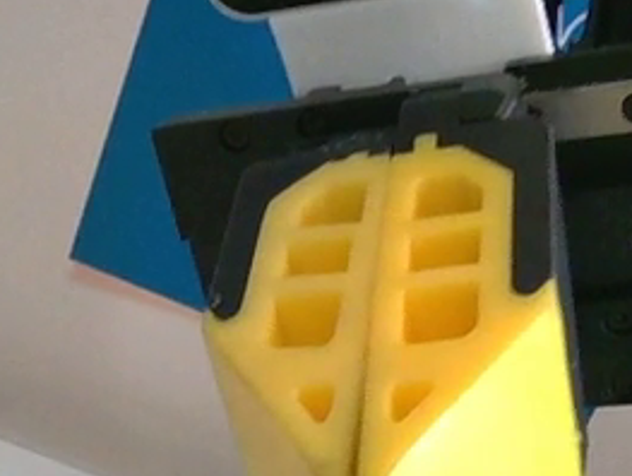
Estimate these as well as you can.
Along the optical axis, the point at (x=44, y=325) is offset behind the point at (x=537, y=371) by sixty-three centimetres.
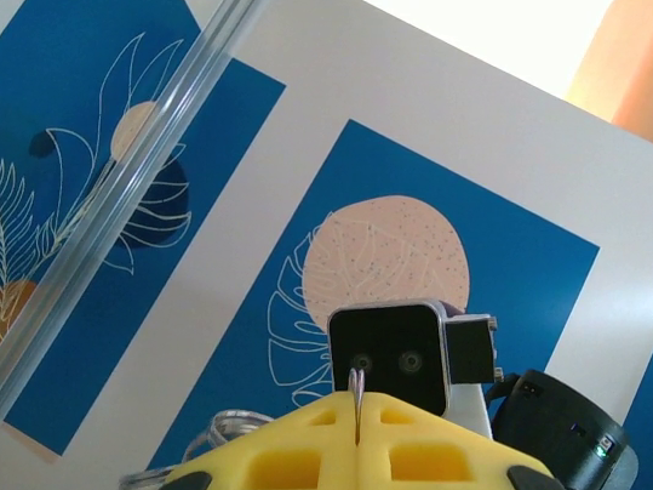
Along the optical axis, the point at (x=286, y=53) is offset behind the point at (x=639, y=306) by ten centimetres.
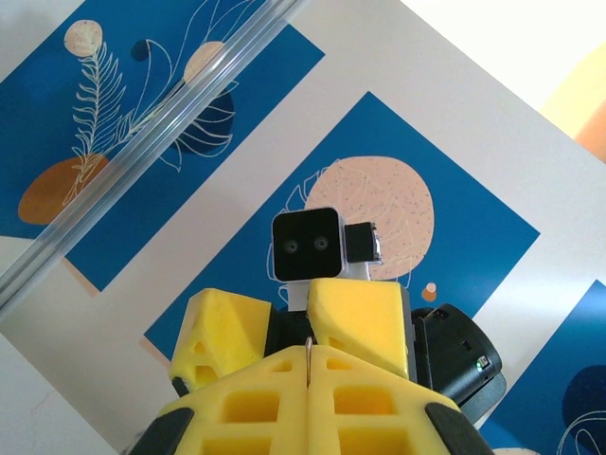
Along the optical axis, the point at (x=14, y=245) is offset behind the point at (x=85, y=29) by sixteen centimetres.
